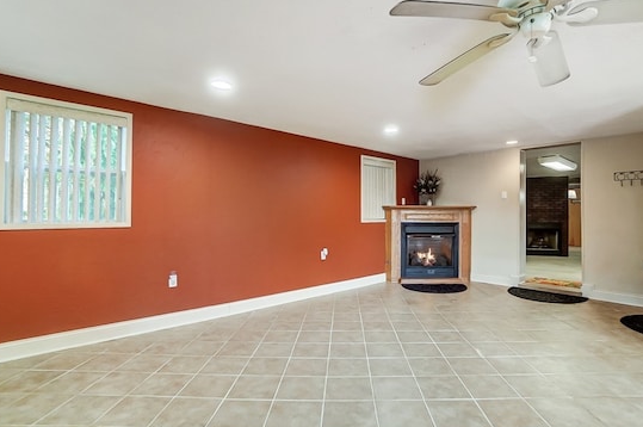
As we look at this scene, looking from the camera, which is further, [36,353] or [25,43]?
[36,353]

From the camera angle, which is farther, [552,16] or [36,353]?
[36,353]

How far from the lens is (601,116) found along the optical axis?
119 inches

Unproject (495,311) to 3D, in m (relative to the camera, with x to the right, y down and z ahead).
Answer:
(2.06, 1.16, 3.38)

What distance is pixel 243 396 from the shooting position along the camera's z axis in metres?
1.92

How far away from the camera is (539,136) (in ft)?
12.8

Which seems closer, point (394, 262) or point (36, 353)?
point (36, 353)

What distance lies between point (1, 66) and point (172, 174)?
1.34 m

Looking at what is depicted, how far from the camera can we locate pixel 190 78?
2.47m

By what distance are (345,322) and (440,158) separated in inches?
149

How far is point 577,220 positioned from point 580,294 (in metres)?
7.00

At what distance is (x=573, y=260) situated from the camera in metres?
7.10

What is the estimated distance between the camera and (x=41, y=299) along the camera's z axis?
264cm

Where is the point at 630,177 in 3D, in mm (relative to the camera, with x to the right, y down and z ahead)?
(4046, -476, 3606)

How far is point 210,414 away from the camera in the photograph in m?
1.76

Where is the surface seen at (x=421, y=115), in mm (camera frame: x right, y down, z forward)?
(1097, -1062, 3163)

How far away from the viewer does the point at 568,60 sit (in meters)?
1.94

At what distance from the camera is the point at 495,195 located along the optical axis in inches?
190

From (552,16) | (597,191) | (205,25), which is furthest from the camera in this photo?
(597,191)

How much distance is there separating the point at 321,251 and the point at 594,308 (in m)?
3.51

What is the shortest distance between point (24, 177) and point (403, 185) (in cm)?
490

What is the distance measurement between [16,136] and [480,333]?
4313 mm

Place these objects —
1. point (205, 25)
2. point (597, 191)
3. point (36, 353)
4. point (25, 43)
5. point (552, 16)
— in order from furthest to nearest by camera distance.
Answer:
point (597, 191) → point (36, 353) → point (25, 43) → point (205, 25) → point (552, 16)
